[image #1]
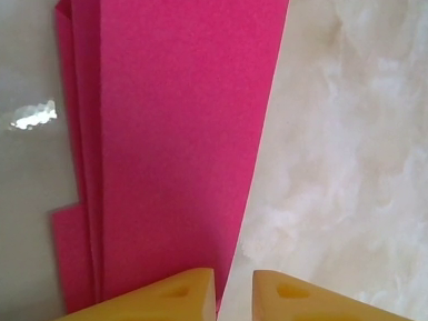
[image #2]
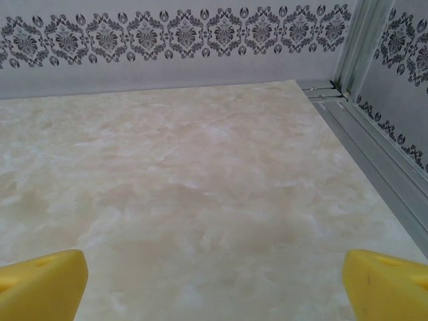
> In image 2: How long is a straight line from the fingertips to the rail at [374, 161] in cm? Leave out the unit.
37.5
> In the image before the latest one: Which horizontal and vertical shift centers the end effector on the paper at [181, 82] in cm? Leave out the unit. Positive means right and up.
(-1.0, 4.3)
